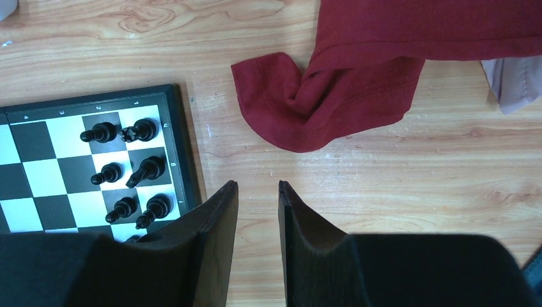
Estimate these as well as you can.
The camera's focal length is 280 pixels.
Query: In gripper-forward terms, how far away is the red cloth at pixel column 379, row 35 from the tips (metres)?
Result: approximately 0.067 m
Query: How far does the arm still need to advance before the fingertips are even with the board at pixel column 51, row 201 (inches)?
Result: approximately 1.5 in
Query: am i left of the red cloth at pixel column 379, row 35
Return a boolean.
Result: true
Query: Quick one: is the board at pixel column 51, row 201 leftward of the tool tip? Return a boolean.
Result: true
